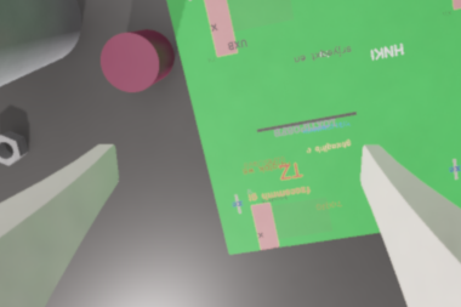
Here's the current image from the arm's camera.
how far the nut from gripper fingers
The nut lies roughly 16.6 cm from the fingertips.

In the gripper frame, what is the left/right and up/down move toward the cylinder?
Depth aside, aligning with the cylinder needs a move of 5.1 cm left and 2.8 cm up.

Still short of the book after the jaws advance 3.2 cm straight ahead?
Yep

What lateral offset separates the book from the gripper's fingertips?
The left/right displacement of the book relative to the tool tip is 4.5 cm right.

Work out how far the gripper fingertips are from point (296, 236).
Point (296, 236) lies roughly 10.2 cm from the fingertips.

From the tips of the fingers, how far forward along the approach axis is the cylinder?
Measured along the approach axis, the fingertips are short of the cylinder by 5.4 cm.

